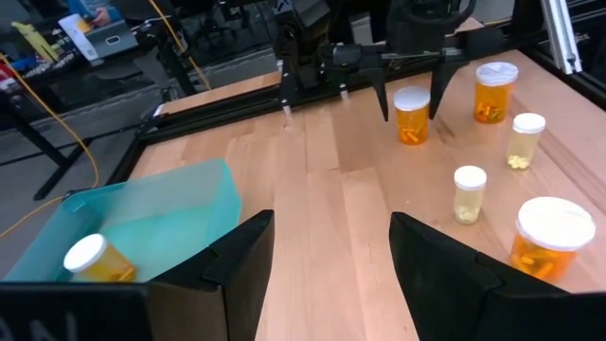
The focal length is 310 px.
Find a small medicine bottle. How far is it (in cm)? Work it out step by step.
Position in the image: (495, 74)
Opposite edges: (495, 122), (497, 63)
Size in the image = sqrt((497 - 495)**2 + (122 - 63)**2) = 59 px
Actual size ~ 7.5 cm
Depth = focal length * actual size / size in the image = 310 * 7.5 / 59 = 39.4 cm
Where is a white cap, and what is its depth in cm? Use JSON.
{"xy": [554, 223], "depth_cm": 22.4}
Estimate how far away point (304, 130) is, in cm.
51.6
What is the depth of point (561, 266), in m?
0.233
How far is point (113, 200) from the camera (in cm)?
44.3
